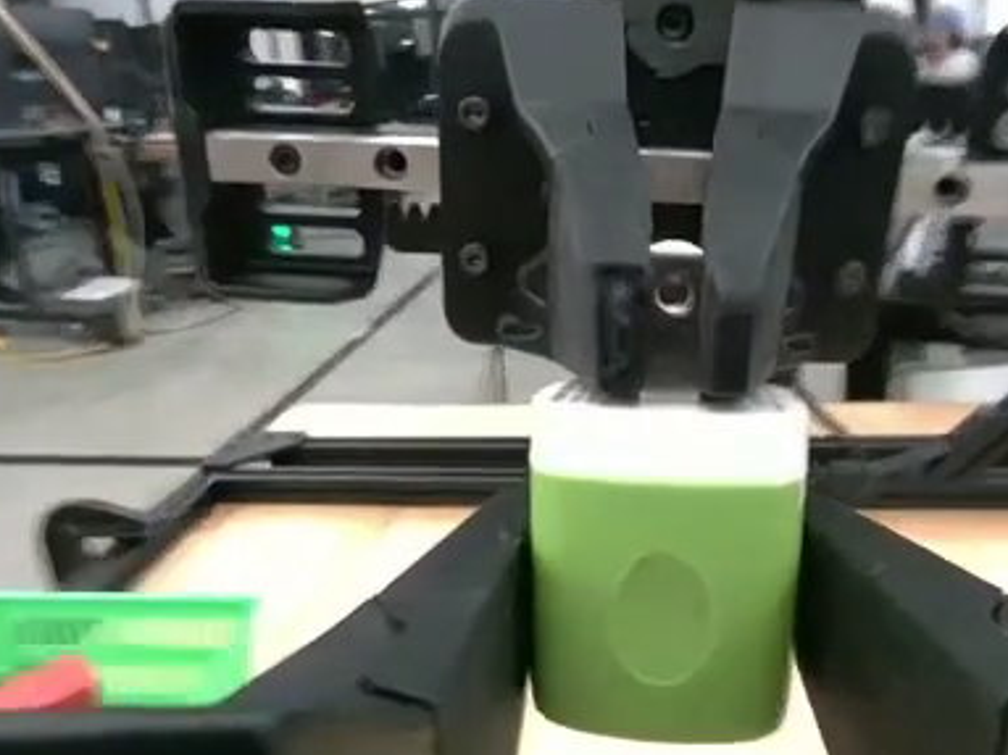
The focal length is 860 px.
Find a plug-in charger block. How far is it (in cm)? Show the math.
Pixel: (667, 480)
Endpoints: (664, 740), (669, 404)
Span in pixels = sqrt((669 - 664)**2 + (740 - 404)**2) = 336 px
True span ~ 3.5 cm
Distance = focal length * true span / span in pixels = 860 * 3.5 / 336 = 9.0 cm
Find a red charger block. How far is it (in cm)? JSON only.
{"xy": [59, 687], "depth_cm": 34.3}
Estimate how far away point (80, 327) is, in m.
3.982
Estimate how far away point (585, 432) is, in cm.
8.6
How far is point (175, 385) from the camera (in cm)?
331.2
